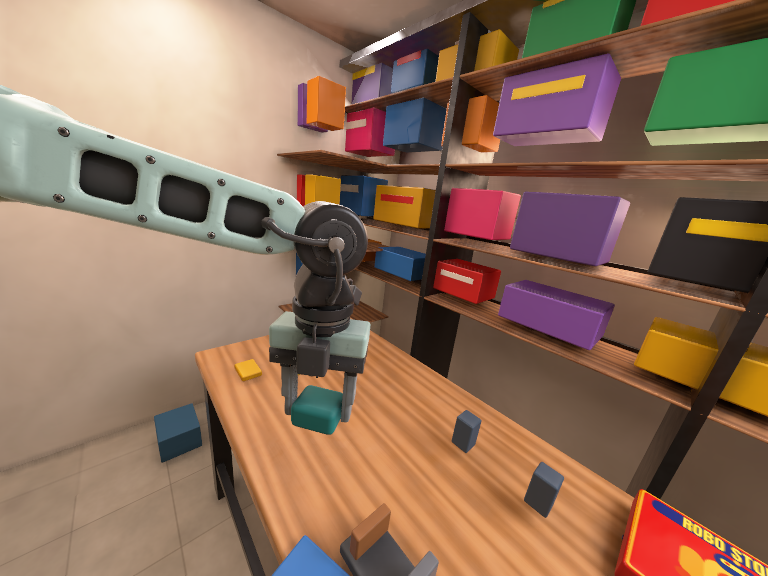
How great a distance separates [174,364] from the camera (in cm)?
165.6

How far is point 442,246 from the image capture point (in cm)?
150.3

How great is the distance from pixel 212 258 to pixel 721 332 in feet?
7.26

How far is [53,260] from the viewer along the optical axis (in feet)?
3.99

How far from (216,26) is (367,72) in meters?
0.82

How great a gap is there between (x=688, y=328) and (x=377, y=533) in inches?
46.68

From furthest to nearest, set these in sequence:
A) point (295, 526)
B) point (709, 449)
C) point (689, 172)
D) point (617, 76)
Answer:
point (709, 449), point (617, 76), point (689, 172), point (295, 526)

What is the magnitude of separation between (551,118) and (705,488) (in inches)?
69.16

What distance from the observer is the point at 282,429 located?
80.7 cm

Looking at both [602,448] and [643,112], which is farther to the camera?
[602,448]

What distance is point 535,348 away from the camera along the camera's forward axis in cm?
171.3

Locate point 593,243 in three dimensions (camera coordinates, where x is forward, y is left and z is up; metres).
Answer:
(0.981, -0.743, 0.158)

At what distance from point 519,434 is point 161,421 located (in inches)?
69.53

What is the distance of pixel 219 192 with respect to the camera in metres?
0.23

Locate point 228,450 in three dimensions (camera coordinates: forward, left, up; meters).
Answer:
(1.241, 0.698, -0.729)

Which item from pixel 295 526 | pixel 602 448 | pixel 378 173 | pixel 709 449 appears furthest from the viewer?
pixel 378 173

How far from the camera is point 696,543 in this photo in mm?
566

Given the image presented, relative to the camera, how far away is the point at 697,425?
81.4 cm

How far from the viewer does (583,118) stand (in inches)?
38.28

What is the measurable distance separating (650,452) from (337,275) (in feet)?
5.19

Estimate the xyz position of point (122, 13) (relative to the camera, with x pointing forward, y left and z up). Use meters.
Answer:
(1.141, 1.078, 1.132)

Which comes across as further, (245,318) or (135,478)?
(245,318)

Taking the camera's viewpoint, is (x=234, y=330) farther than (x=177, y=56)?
Yes
